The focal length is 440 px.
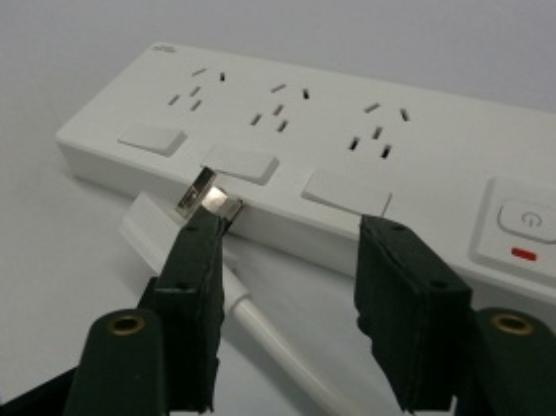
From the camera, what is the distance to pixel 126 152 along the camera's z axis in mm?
186

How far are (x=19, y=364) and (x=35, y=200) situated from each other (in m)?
0.085

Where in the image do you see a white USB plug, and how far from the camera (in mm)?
(172, 217), 147 mm

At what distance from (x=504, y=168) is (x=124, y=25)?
27.4 centimetres

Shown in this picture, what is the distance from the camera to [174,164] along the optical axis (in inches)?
7.02

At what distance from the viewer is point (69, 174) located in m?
0.217

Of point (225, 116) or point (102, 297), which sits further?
point (225, 116)

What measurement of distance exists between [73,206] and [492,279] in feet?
0.576

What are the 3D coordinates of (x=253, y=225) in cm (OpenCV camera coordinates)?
(-1.0, 0.7, 17.1)

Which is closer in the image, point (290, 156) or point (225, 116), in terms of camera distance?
point (290, 156)

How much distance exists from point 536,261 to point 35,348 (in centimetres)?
17.3

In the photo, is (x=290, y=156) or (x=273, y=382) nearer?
(x=273, y=382)

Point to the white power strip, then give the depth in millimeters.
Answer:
(391, 150), 173 millimeters

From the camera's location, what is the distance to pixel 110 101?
0.695 ft

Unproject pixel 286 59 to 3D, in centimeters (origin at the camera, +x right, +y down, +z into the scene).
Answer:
(0.4, -8.9, 26.6)

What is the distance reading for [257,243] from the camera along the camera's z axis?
0.180 meters

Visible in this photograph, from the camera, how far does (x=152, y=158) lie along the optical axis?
0.182 meters

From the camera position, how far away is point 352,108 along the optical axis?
0.628ft

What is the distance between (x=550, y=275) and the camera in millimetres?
132
